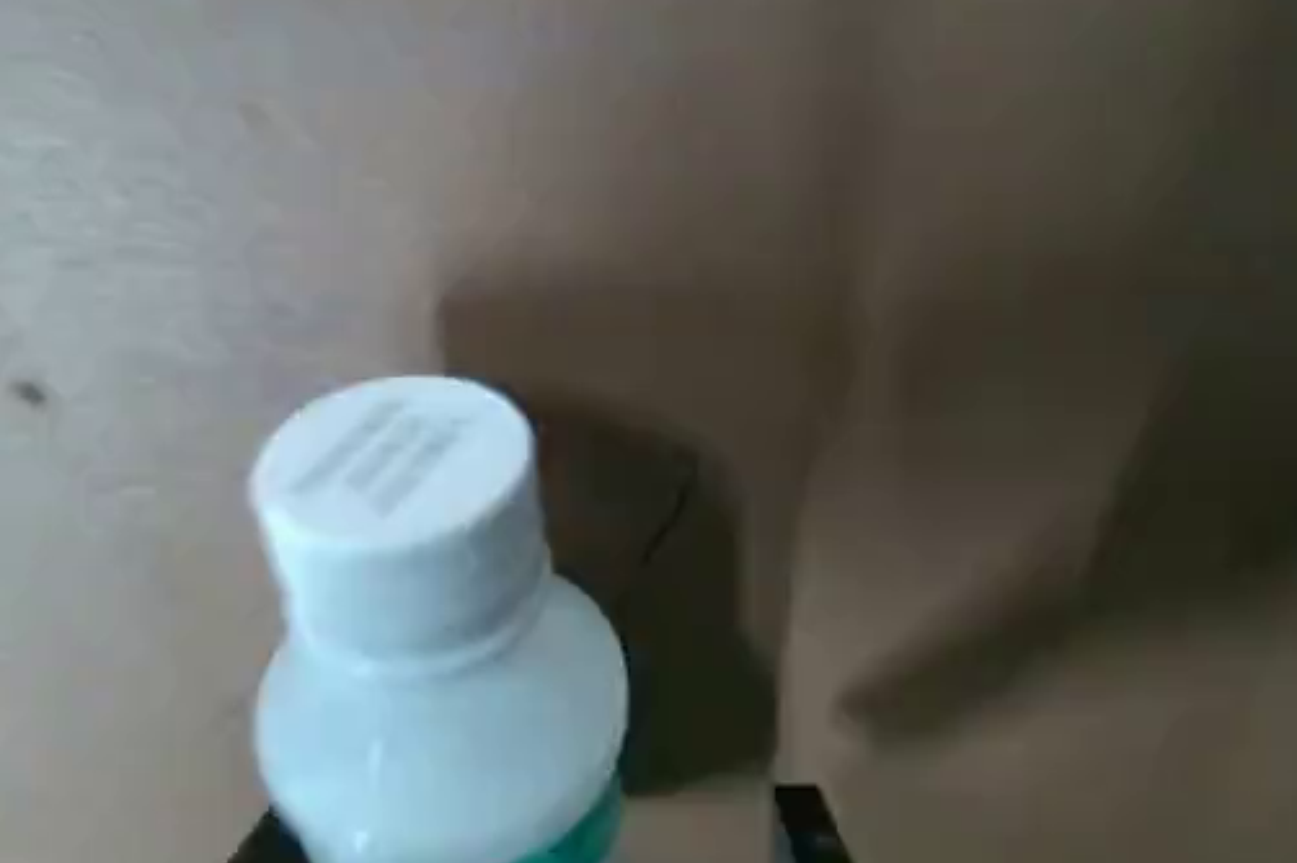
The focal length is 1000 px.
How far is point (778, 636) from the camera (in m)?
0.145
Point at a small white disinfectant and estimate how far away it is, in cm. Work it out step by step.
Position in the image: (440, 719)
Endpoints: (256, 730), (623, 722)
Span in pixels = √((623 - 256)² + (730 - 722)²) = 367 px
Physical span ≈ 4.3 cm
Depth = focal length × physical span / span in pixels = 1000 × 4.3 / 367 = 11.7 cm
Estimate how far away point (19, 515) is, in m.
0.143
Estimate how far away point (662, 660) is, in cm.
15.1
